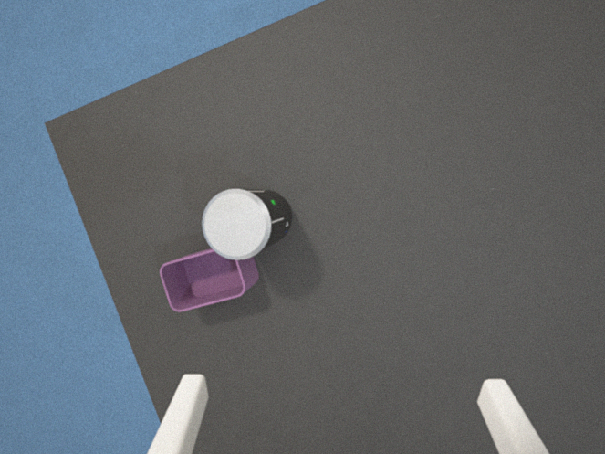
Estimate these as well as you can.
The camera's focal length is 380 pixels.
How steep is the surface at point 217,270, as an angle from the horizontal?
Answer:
0°
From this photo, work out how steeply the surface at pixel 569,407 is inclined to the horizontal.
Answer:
0°
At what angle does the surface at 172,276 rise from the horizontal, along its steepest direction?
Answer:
90°
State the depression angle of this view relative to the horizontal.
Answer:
80°
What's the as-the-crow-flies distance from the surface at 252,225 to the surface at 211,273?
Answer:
16.5 centimeters
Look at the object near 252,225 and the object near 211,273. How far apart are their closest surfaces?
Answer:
0.8 centimeters
